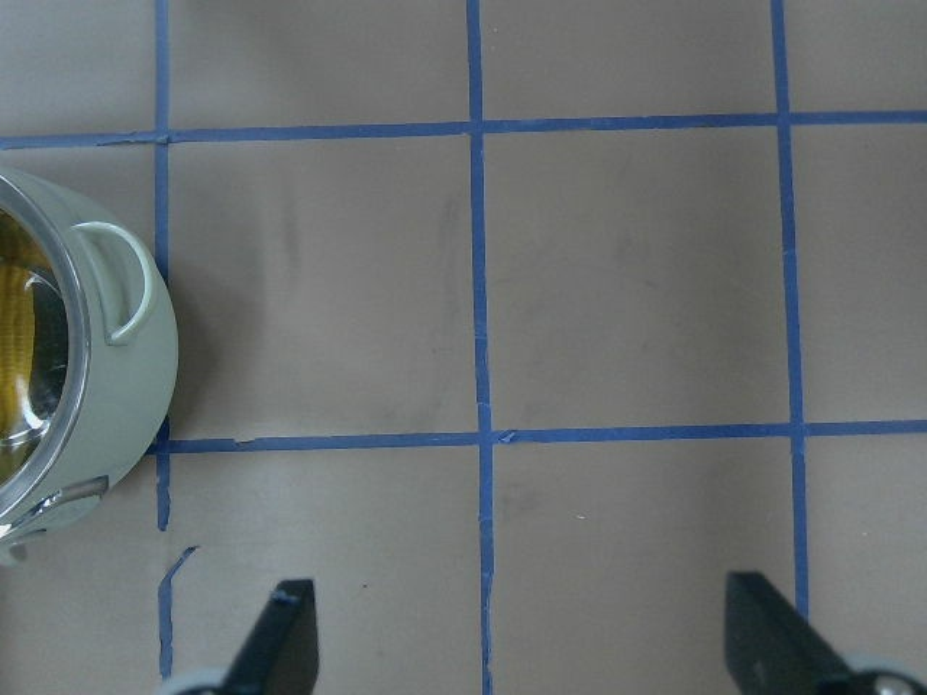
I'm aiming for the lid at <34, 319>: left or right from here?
Left
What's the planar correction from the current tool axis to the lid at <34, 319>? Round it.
Left: 31cm and up: 5cm
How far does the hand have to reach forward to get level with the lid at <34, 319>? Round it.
31cm
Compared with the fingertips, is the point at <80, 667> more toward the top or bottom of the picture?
Bottom
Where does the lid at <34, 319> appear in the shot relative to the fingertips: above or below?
Above
